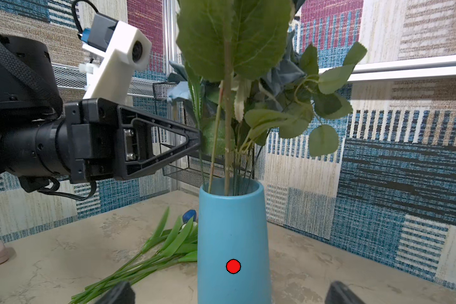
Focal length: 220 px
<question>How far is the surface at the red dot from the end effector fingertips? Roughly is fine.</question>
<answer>~0.14 meters</answer>
